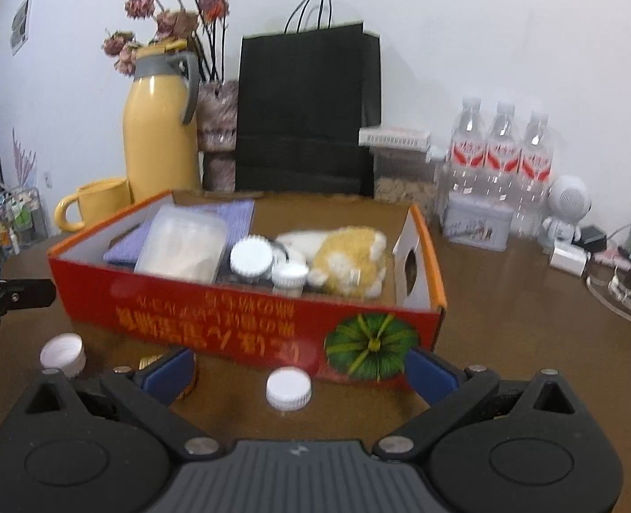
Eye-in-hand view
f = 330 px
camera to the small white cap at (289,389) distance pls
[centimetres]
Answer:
20.0 cm
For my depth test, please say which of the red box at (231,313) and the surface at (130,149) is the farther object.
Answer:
The surface at (130,149)
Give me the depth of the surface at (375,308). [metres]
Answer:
0.182 m
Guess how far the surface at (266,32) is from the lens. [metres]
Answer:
0.589 m
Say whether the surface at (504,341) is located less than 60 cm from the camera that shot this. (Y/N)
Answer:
Y
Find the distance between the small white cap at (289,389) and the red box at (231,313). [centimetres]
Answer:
6.1 cm
